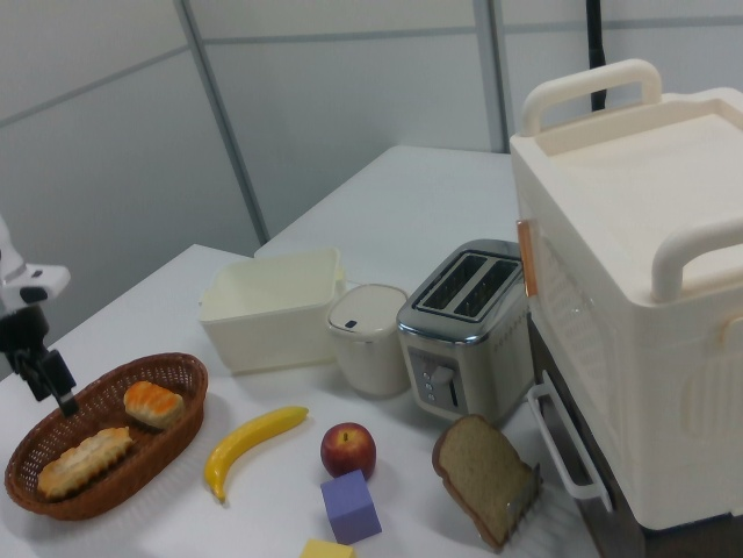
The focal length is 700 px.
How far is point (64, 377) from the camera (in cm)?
97.0
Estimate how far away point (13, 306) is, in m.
0.92
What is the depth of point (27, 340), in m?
0.95
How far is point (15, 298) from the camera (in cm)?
91.9
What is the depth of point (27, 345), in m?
0.95
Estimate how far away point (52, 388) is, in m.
0.97
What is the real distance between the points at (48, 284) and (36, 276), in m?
0.03
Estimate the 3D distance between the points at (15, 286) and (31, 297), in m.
0.02
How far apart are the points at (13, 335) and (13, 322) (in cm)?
1.8
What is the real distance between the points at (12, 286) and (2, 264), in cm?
3.1
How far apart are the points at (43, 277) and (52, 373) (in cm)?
13.0
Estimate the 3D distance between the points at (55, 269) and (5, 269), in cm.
6.5
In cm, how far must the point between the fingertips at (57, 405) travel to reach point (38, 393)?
4.5
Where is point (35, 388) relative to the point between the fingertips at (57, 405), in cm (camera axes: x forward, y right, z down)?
1.6, -4.0, -2.1
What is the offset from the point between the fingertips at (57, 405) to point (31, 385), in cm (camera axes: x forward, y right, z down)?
1.2, -4.3, -2.7
